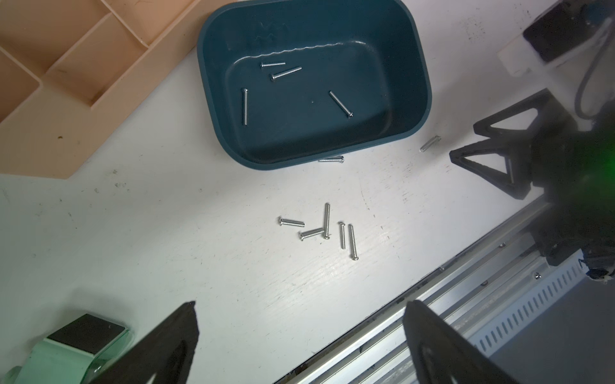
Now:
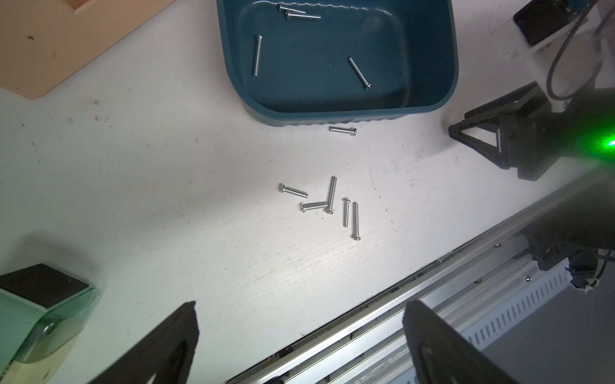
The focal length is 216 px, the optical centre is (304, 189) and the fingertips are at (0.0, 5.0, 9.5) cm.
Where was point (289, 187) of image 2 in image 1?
[287, 219]
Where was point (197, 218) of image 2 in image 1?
[208, 258]
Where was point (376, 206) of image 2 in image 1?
[371, 225]
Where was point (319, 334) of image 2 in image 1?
[330, 350]
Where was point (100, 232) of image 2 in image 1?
[129, 281]
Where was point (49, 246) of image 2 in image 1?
[90, 298]
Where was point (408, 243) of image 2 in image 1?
[407, 256]
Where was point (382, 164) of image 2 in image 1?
[373, 185]
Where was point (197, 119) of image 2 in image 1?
[198, 171]
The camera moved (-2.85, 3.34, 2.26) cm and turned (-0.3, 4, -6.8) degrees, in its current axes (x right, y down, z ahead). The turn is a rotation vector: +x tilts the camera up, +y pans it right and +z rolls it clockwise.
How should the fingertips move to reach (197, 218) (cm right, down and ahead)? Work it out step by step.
Same point in image 1: (208, 258)
Lens distortion: small, but non-square pixels can throw off triangulation
Depth by eye ≈ 23.2 cm
Right of the camera ≈ -11.4 cm
Down from the camera ≈ 2.9 cm
Offset = (right, down, depth) − fingertips = (-11.4, 2.9, 23.2) − (0.0, 5.0, 9.5) = (-11.4, -2.1, 13.7) cm
Between the fingers? no
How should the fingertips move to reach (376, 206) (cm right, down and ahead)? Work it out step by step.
Same point in image 1: (371, 225)
Lens distortion: small
Corrected for the turn = (371, 225) rotated by (0.3, -4, 6.8) degrees = (350, 230)
Shift in x = 350 − 376 = -26 px
Pixels from centre = 350 − 304 = 46 px
Depth = (focal length × move right − pixels from centre × move ahead) ÷ shift = (216 × (-2.85) − 46 × 2.26) ÷ (-26) = (-615.6 − 103.96) ÷ (-26) = -719.56 ÷ (-26) = 27.7 cm
Right of the camera = (x − centre x) × depth ÷ focal length = (376 − 304) × 27.7 ÷ 216 = 9.2 cm
Down from the camera = (y − centre y) × depth ÷ focal length = (206 − 189) × 27.7 ÷ 216 = 2.2 cm
Offset = (right, down, depth) − fingertips = (9.2, 2.2, 27.7) − (0.0, 5.0, 9.5) = (9.2, -2.8, 18.2) cm
Between the fingers? no
